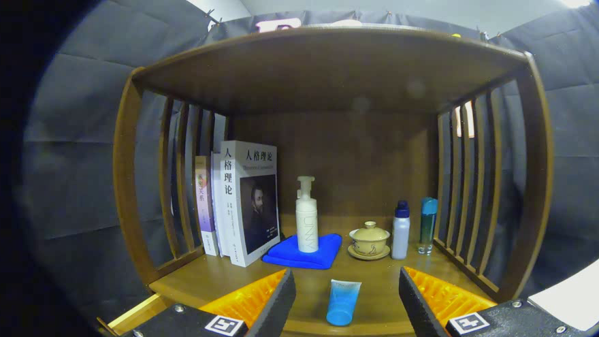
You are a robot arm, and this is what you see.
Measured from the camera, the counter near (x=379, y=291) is 28 cm away.
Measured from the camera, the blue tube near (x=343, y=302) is 23 cm away.
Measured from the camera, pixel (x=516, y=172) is 66 cm away.
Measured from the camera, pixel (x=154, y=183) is 80 cm away.
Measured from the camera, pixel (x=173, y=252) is 35 cm away.
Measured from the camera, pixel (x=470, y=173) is 31 cm away.
